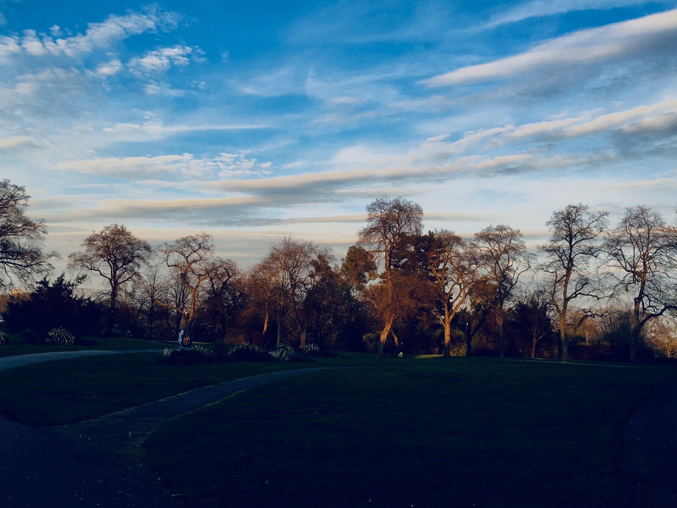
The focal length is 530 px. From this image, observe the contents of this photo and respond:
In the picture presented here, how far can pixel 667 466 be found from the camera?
310 inches

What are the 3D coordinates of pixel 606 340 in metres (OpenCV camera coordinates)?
(27.10, 8.77, 54.09)

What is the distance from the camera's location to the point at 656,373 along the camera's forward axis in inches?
988

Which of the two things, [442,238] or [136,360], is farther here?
[442,238]

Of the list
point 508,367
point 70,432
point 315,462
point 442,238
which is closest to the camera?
point 315,462

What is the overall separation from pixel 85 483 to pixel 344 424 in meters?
5.41

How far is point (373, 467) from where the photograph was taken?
737 centimetres

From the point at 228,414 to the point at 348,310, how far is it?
148ft

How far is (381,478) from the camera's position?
22.5 ft

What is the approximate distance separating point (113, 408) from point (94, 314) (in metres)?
27.3

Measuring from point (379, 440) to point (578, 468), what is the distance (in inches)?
124

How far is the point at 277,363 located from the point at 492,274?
29.3 metres

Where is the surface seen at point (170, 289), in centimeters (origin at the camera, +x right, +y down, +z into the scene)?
(-2410, 506, 7656)

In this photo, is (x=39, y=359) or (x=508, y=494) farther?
(x=39, y=359)

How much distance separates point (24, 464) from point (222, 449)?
2.64 m

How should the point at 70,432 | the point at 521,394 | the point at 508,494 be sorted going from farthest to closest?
the point at 521,394
the point at 70,432
the point at 508,494

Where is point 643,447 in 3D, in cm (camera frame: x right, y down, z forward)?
(521, 330, 911)

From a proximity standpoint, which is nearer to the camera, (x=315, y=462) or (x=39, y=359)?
(x=315, y=462)

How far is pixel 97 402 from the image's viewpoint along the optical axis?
12282 millimetres

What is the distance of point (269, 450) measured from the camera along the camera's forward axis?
325 inches

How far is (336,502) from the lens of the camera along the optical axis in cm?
589

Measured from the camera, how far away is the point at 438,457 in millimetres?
7997

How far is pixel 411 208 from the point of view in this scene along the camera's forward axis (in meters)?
40.7
